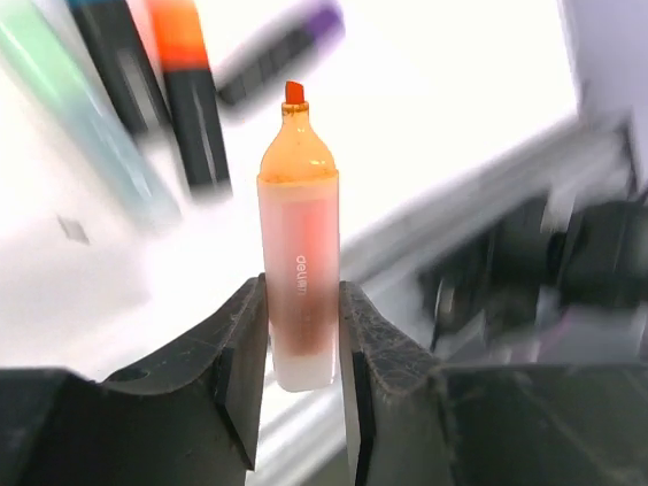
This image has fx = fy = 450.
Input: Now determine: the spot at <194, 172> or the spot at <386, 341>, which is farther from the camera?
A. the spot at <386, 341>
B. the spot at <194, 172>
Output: B.
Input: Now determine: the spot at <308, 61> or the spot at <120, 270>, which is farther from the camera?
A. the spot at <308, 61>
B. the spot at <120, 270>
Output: A.
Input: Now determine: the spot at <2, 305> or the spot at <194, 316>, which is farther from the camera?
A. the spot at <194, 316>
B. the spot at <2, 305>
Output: A.
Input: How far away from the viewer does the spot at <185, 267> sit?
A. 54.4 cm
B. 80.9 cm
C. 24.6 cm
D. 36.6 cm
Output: C.
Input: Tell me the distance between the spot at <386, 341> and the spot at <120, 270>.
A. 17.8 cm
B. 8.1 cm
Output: A.
